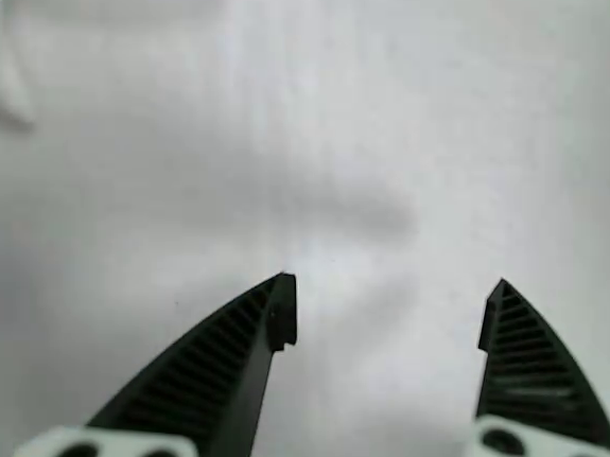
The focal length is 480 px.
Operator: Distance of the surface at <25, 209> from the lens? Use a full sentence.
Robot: The surface at <25, 209> is at a depth of 14.5 centimeters.
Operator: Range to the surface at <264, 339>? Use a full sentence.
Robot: Looking through the camera, the surface at <264, 339> is about 11.2 centimeters away.
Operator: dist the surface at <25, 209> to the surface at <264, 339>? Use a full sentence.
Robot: Measured in 3D, the distance from the surface at <25, 209> to the surface at <264, 339> is 8.6 centimeters.
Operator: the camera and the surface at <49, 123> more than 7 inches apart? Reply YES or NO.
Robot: NO
